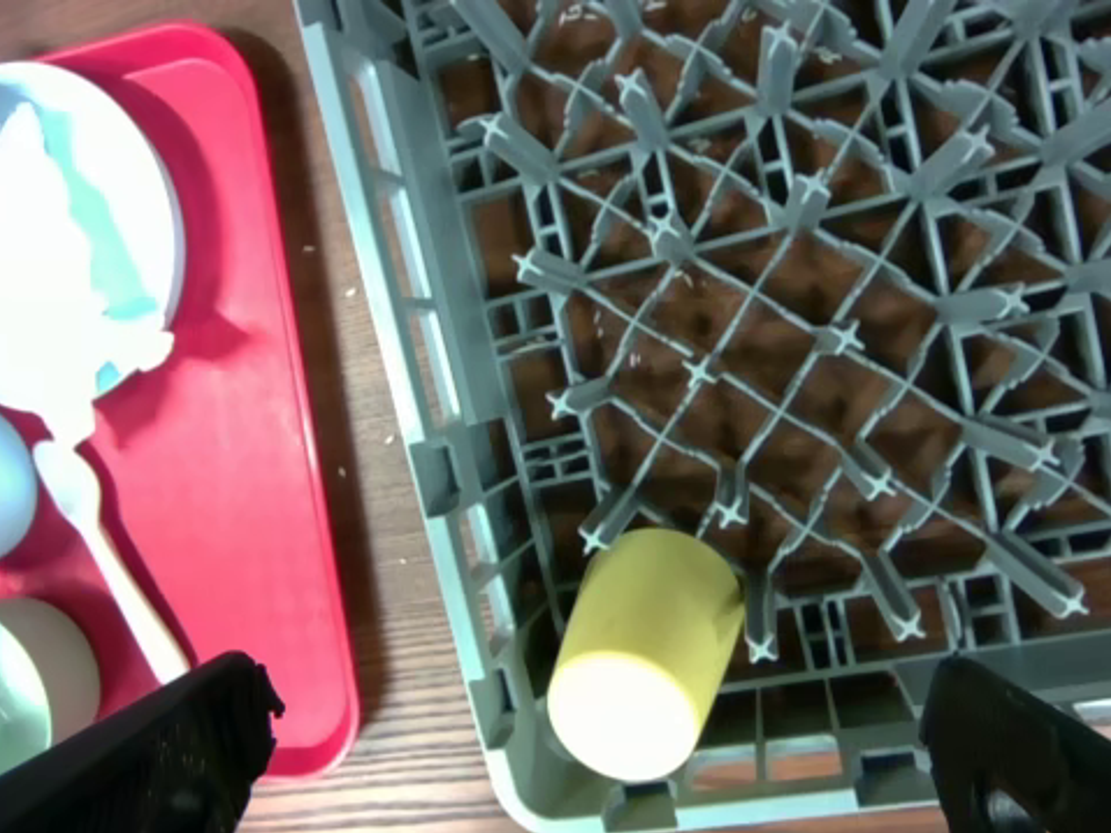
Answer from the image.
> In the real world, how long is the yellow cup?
Around 10.1 cm
